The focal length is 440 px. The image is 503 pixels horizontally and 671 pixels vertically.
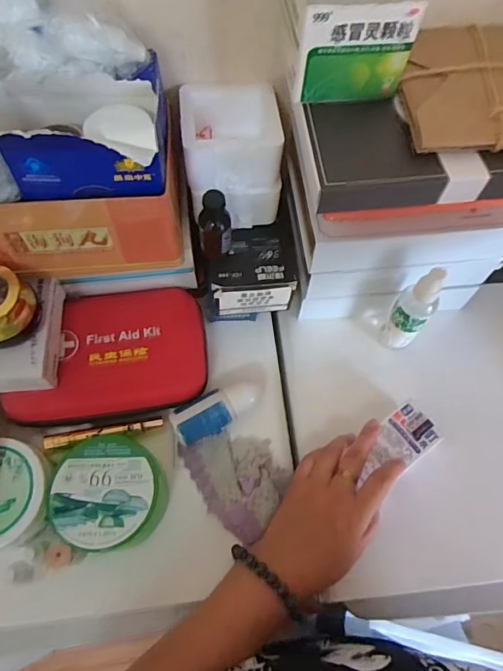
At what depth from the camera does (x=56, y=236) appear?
0.373 metres

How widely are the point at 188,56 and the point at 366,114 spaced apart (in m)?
0.165

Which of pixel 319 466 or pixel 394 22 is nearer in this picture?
pixel 394 22

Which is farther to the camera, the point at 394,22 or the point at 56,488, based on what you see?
the point at 56,488

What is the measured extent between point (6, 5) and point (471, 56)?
0.351m

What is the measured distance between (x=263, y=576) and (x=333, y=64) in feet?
1.359

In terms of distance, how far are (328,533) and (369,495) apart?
0.051m

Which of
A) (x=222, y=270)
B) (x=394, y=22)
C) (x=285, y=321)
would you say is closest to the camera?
(x=394, y=22)

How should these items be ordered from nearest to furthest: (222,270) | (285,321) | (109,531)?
1. (109,531)
2. (222,270)
3. (285,321)

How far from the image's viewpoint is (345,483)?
397mm

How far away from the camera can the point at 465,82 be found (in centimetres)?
35.0

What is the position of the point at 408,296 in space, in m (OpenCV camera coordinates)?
(0.155, -0.039, 0.434)

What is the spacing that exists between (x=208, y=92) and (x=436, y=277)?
27.5cm

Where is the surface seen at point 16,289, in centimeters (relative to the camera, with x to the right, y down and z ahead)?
(-20.2, -4.0, 37.6)

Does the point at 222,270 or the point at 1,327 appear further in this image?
the point at 222,270

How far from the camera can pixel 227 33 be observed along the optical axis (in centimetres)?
37.9

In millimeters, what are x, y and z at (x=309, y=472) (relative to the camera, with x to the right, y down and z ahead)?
(54, 128, 411)

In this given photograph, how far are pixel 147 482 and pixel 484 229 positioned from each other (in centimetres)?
38.7

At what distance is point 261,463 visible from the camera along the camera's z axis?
17.46 inches

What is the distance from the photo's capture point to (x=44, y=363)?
406 millimetres

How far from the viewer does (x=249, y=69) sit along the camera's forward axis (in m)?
0.408

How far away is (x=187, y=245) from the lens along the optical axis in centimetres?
43.7

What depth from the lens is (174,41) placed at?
1.228 feet
